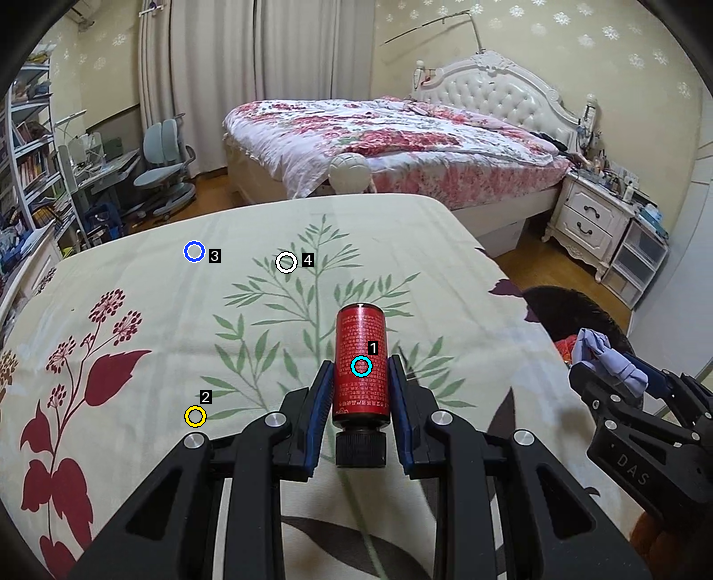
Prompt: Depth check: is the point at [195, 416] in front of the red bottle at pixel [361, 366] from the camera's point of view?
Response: nope

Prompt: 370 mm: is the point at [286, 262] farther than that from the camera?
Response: nope

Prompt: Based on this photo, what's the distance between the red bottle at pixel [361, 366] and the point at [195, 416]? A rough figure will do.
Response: 125 mm

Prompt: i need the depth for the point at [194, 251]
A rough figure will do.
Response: 277 mm

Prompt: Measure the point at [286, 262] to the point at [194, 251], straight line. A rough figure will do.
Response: 126 mm

